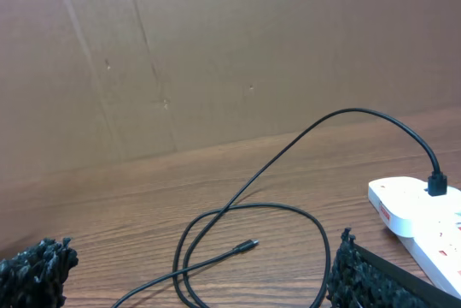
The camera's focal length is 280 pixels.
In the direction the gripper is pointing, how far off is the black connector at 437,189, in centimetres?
15
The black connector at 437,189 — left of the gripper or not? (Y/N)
N.
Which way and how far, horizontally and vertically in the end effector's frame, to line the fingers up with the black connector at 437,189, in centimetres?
22 right / 7 down
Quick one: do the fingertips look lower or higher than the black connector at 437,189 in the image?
Lower.
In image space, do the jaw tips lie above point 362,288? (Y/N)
Y.
